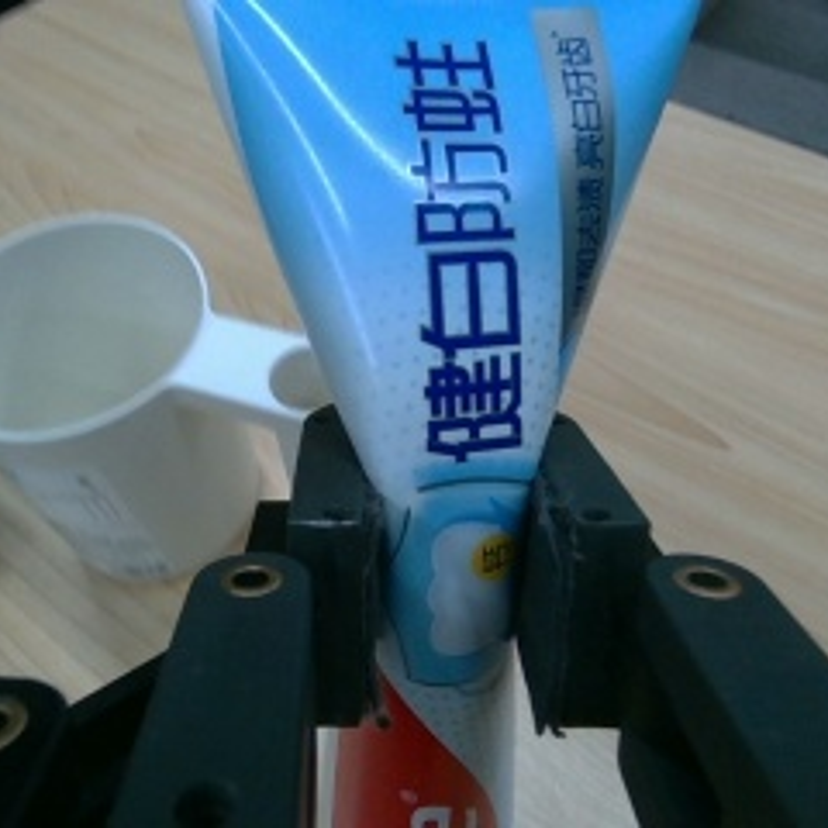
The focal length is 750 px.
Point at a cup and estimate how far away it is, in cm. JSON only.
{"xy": [101, 384], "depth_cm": 24.6}
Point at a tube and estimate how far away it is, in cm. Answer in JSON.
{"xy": [443, 122], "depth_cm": 7.2}
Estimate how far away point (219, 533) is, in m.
0.24
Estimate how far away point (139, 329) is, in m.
0.23
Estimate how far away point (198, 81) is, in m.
0.42
